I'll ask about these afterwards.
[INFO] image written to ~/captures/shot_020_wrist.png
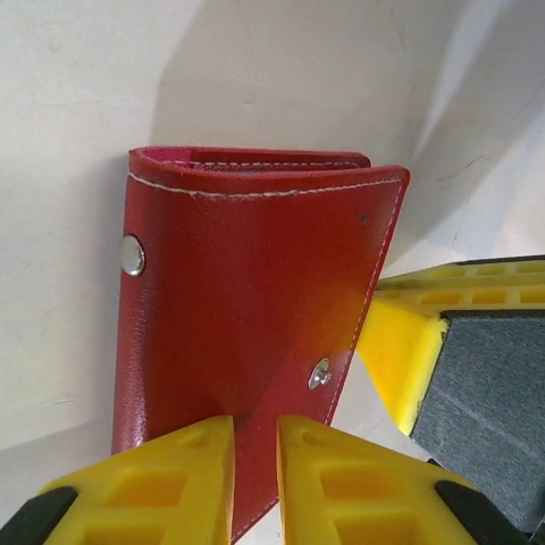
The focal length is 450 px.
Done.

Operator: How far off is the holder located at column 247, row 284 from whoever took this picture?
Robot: About 7.9 centimeters
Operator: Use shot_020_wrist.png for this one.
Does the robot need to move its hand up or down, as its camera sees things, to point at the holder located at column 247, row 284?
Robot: Up
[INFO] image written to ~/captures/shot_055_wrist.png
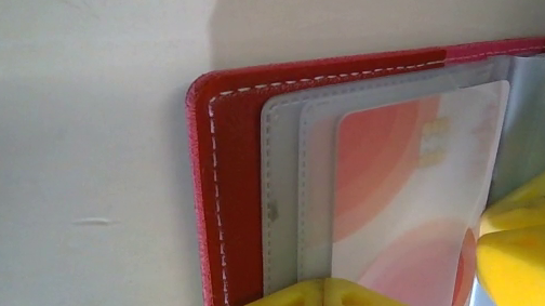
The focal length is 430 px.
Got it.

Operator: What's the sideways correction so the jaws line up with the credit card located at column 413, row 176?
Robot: 2.1 centimeters right
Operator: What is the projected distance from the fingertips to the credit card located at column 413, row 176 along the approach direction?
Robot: About 1.6 centimeters
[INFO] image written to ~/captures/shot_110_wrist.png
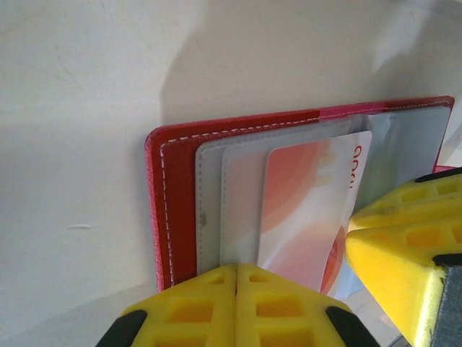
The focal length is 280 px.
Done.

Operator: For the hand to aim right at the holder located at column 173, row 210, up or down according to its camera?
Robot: Up
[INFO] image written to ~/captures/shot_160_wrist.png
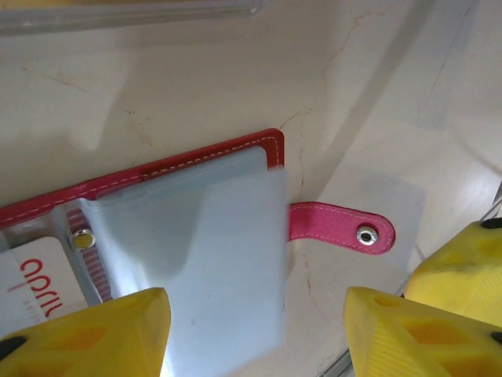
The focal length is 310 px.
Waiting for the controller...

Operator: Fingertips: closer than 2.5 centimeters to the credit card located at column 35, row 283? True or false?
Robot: False
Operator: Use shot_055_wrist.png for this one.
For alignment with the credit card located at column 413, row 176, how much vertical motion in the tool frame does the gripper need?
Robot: 2.3 centimeters up
